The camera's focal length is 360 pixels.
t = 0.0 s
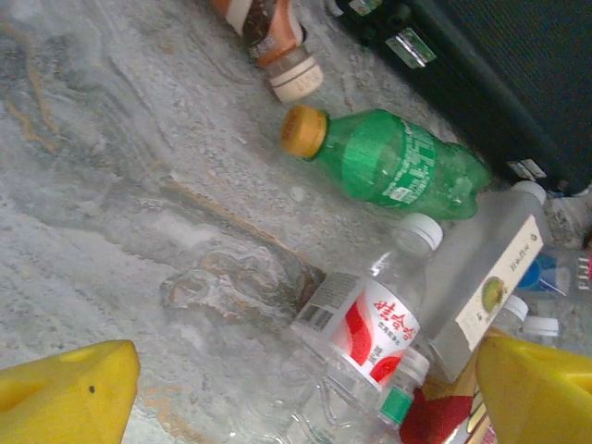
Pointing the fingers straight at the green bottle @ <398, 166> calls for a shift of 5.7 cm to the right and 0.7 cm up.
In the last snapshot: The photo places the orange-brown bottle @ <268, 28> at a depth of 20.4 cm.
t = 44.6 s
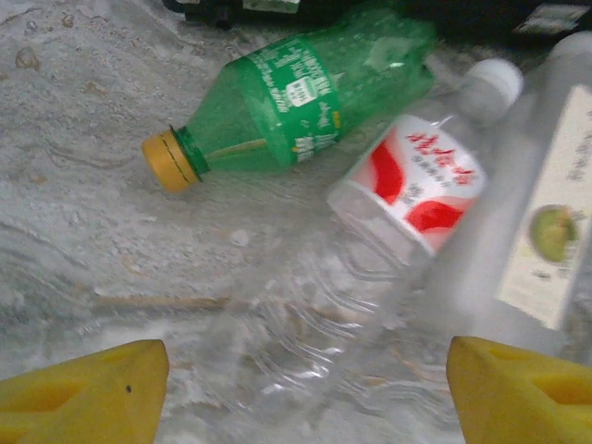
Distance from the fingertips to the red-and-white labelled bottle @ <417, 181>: 10.4 cm.
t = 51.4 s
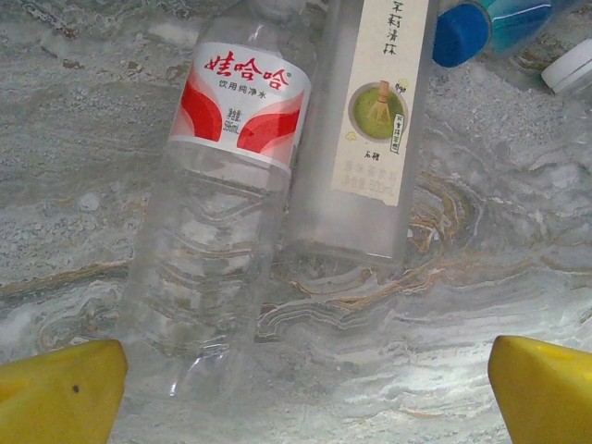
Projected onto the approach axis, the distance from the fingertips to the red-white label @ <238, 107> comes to 9.4 cm.
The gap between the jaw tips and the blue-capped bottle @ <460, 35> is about 19.8 cm.
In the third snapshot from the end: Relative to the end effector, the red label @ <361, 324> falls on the right.
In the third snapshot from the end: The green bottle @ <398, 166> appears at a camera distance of 22.1 cm.
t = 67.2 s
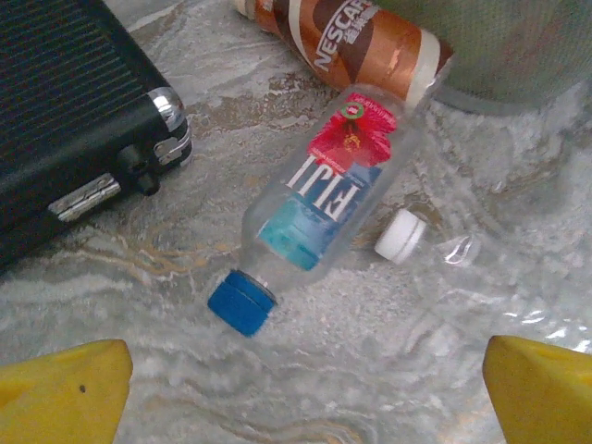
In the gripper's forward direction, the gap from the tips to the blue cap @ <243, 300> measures 7.4 cm.
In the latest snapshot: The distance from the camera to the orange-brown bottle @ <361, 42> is 22.2 cm.
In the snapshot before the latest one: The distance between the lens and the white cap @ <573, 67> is 22.9 cm.
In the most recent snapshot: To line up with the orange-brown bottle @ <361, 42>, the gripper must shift right.
